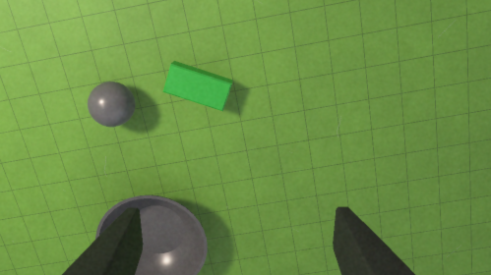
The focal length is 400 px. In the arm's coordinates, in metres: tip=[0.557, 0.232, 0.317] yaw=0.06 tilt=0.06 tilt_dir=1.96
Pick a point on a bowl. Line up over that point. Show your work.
Bowl: at (163, 242)
Going straight down, the gripper lands at: (242, 85)
Gap right in the picture ≈ -0.081 m
Gap up in the picture ≈ -0.162 m
Picture right, in the arm's axes = (cos(yaw), sin(yaw)) = (cos(0.06), sin(0.06)) = (0.998, 0.060)
Picture up, in the arm's axes = (-sin(yaw), cos(yaw)) = (-0.060, 0.998)
Move = gap right × picture right + gap up × picture up = -0.081 × (0.998, 0.060) + (-0.162) × (-0.060, 0.998) = (-0.071, -0.167) m
New position = tip + move = (0.557, 0.232) + (-0.071, -0.167) = (0.486, 0.065) m
Length of the move = √((-0.071)² + (-0.167)²) = 0.181 m
Lined up to begin with (within 0.02 m)? 0.181 ≥ 0.02, so no
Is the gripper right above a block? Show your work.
Block: at (198, 85)
Going straight down, the gripper lands at: (242, 85)
Gap right in the picture ≈ -0.038 m
Gap up in the picture ≈ 0.003 m
Picture right, in the arm's axes = (cos(yaw), sin(yaw)) = (cos(0.06), sin(0.06)) = (0.998, 0.060)
Picture up, in the arm's axes = (-sin(yaw), cos(yaw)) = (-0.060, 0.998)
Move = gap right × picture right + gap up × picture up = -0.038 × (0.998, 0.060) + 0.003 × (-0.060, 0.998) = (-0.038, 0.001) m
New position = tip + move = (0.557, 0.232) + (-0.038, 0.001) = (0.519, 0.233) m
Length of the move = √((-0.038)² + 0.001²) = 0.038 m
Lined up (within 0.02 m)? 0.038 ≥ 0.02, so no
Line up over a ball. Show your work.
Ball: at (111, 104)
Going straight down, the gripper lands at: (242, 85)
Gap right in the picture ≈ -0.108 m
Gap up in the picture ≈ -0.009 m
Picture right, in the arm's axes = (cos(yaw), sin(yaw)) = (cos(0.06), sin(0.06)) = (0.998, 0.060)
Picture up, in the arm's axes = (-sin(yaw), cos(yaw)) = (-0.060, 0.998)
Move = gap right × picture right + gap up × picture up = -0.108 × (0.998, 0.060) + (-0.009) × (-0.060, 0.998) = (-0.107, -0.015) m
New position = tip + move = (0.557, 0.232) + (-0.107, -0.015) = (0.450, 0.217) m
Length of the move = √((-0.107)² + (-0.015)²) = 0.108 m
Lined up to begin with (within 0.02 m)? 0.108 ≥ 0.02, so no
